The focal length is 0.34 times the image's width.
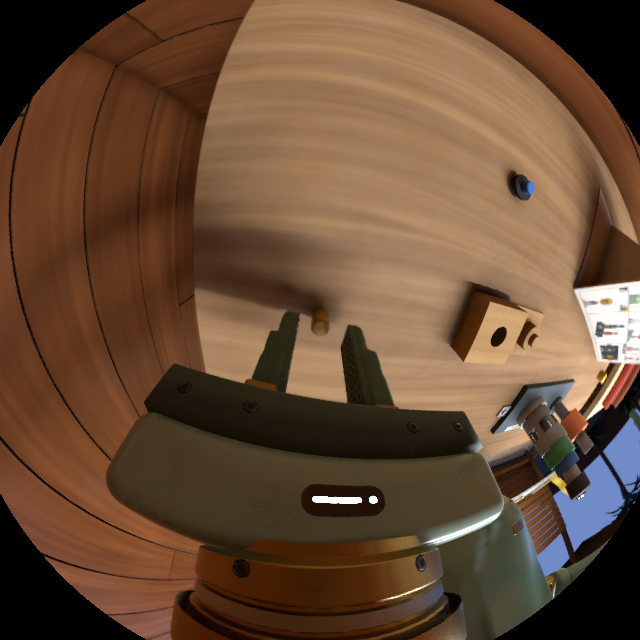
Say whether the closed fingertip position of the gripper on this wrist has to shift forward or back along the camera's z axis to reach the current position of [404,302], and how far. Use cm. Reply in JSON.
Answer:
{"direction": "forward", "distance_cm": 1.9}

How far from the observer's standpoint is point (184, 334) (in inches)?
23.04

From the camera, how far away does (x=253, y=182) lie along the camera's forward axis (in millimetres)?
131

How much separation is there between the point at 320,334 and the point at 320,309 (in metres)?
0.023

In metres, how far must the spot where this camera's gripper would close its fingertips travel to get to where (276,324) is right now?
0.047

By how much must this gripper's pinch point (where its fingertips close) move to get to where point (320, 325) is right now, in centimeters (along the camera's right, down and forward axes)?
(0.0, -0.4, 0.1)

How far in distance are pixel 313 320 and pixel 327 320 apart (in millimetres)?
10

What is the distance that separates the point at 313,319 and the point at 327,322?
0.011m

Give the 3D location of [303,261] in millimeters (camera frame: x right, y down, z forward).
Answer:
(-12, -43, 158)

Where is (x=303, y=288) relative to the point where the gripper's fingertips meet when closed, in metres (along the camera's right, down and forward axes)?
(-0.013, -0.032, 0.014)

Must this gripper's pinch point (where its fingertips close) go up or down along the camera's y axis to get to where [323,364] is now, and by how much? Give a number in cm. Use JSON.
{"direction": "down", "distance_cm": 3.3}

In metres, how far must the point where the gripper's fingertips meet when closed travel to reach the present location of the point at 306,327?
0.032

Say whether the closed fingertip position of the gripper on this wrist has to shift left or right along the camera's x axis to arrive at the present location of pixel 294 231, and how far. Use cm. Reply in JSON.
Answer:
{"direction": "left", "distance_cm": 1.9}

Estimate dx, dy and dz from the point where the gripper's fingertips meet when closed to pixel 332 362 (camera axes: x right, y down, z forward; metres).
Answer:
(0.011, 0.031, 0.045)

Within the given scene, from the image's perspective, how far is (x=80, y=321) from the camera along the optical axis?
20.2cm

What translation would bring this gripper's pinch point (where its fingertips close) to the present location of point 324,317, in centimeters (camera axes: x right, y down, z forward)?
(0.3, -0.9, 0.7)

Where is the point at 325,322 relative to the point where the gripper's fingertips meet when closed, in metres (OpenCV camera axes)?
(0.003, -0.006, 0.001)

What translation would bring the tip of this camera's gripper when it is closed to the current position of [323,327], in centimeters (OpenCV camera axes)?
(0.2, -0.2, 0.2)

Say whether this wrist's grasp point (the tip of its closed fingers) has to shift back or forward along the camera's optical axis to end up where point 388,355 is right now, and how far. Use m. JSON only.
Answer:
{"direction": "forward", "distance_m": 0.042}

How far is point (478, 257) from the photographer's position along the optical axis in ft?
0.497
